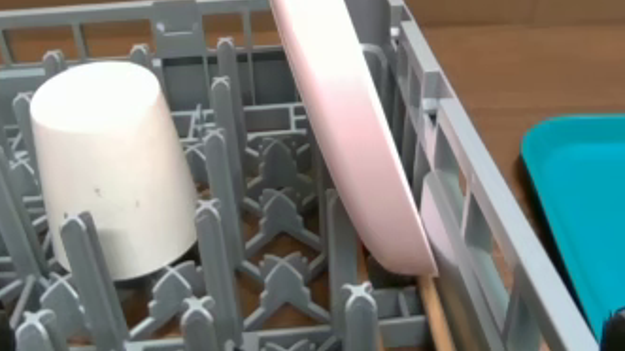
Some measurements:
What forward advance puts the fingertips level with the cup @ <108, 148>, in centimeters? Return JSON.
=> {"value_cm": 15}
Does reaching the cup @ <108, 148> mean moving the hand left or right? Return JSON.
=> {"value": "left"}
